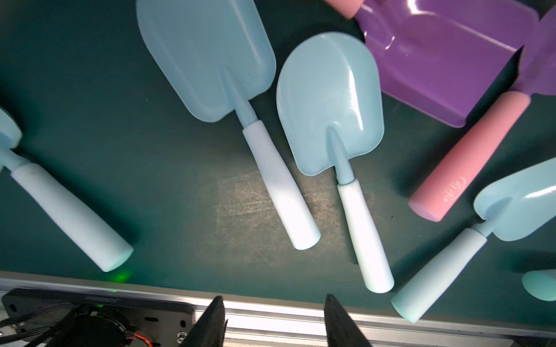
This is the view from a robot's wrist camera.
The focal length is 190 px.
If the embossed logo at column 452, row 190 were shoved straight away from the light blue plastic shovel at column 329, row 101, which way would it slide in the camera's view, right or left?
Right.
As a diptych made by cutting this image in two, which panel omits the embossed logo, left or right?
Left.
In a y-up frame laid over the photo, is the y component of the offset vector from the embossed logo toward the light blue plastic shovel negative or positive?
Positive.
